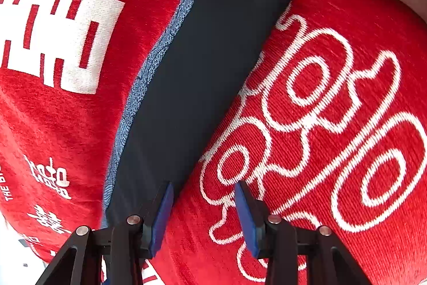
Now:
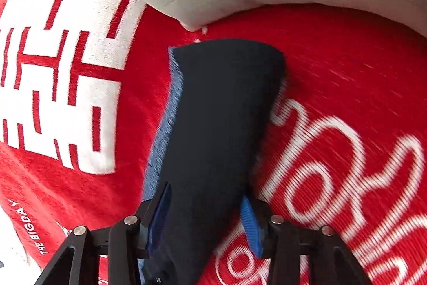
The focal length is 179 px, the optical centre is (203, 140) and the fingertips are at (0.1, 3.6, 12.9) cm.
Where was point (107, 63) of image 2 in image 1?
out of view
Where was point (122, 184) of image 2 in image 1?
[101, 108]
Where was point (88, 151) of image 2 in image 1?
[74, 68]
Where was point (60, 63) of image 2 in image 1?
out of view
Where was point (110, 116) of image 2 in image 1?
[105, 33]
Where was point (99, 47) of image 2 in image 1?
out of view
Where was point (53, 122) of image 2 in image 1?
[45, 36]
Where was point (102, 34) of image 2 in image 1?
out of view
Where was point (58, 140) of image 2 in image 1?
[46, 54]
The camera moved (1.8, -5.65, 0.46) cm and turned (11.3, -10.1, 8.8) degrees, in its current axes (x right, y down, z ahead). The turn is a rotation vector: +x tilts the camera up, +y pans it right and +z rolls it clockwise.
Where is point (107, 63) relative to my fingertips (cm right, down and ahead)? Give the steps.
Same point in image 1: out of view, so can't triangulate
Estimated depth ≈ 21.0 cm
Right of the camera ≈ -13.8 cm
Down from the camera ≈ -11.0 cm
Offset = (right, down, depth) - fingertips = (-13.8, -11.0, 21.0) - (0.1, 3.6, 12.9) = (-13.9, -14.6, 8.1) cm
Would the fingertips close on that exact spot? no
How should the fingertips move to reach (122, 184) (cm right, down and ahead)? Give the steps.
Same point in image 1: (101, 108)
Lens distortion: too large to triangulate
Estimated depth ≈ 31.0 cm
Right of the camera ≈ -15.5 cm
Down from the camera ≈ 8.3 cm
Offset = (right, down, depth) - fingertips = (-15.5, 8.3, 31.0) - (0.1, 3.6, 12.9) = (-15.6, 4.7, 18.1) cm
Would the fingertips close on that exact spot? no
